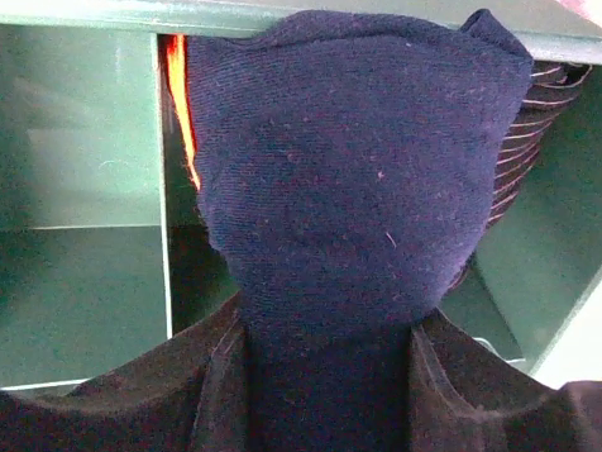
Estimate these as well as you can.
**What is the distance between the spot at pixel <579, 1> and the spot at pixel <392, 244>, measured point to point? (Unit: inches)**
5.6 in

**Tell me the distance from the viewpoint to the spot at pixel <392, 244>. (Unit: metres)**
0.101 m

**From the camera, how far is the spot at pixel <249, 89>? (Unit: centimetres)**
9.1 cm

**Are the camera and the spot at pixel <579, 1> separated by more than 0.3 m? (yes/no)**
no

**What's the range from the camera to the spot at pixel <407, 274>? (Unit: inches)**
4.1 in

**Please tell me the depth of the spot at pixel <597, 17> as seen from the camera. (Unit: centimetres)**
18.9 cm

